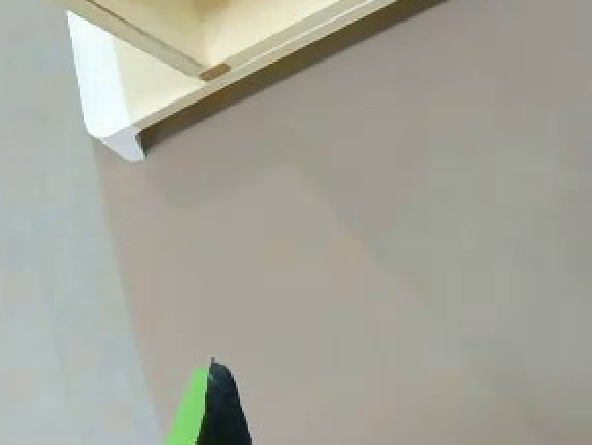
By my estimate, the table at <425, 181> is 49 cm from the camera.
From where the picture was taken, the surface at <498, 275> is about 47 cm away.
The real-world distance between the surface at <23, 132> and the table at <425, 181> is approximately 152 cm.
From the viewpoint of this photo, the surface at <23, 132> is 178 cm away.
